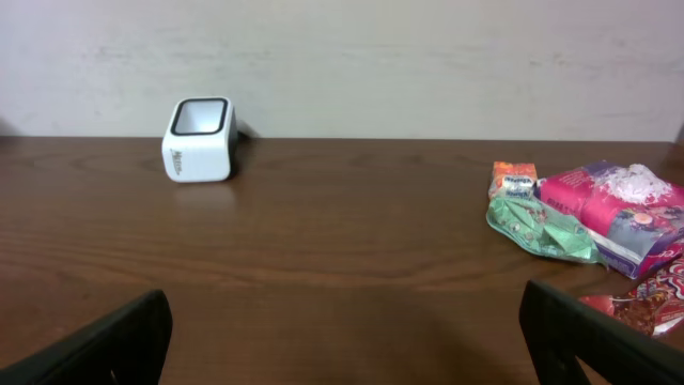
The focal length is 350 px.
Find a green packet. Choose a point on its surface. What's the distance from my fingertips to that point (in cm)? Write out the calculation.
Where the fingertips would meet: at (337, 318), depth ≈ 9.5 cm
Green packet: at (549, 233), depth ≈ 32.4 cm
Ahead = object depth − fingertip depth = 32.4 − 9.5 = 22.9 cm
Right of the fingertips ≈ 19.9 cm
Down from the fingertips ≈ 0.5 cm
Distance = √(ahead² + right² + down²) = √(22.9² + 19.9² + 0.5²) = 30.3 cm
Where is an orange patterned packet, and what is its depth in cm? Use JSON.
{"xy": [514, 175], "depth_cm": 43.5}
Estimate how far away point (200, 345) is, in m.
0.272
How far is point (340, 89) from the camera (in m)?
0.579
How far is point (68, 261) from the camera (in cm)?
35.5
